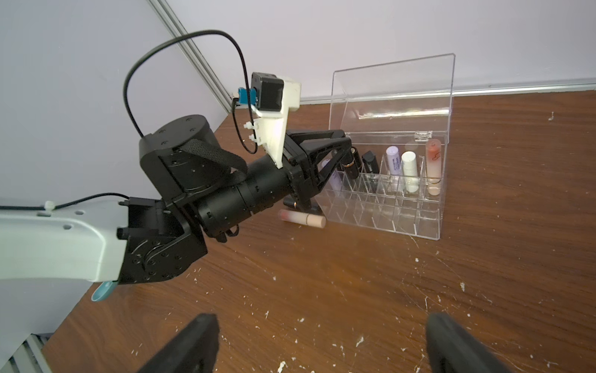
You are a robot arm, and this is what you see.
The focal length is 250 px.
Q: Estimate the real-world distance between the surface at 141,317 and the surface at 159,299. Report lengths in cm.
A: Somewhere around 3.9cm.
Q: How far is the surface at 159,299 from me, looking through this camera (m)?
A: It's about 0.492m away.
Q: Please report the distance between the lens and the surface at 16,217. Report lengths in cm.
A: The depth is 19.9cm.
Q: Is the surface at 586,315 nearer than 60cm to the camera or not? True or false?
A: True.
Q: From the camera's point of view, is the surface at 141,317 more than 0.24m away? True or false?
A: True.
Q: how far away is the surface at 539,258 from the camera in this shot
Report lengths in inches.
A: Somewhere near 11.3in.
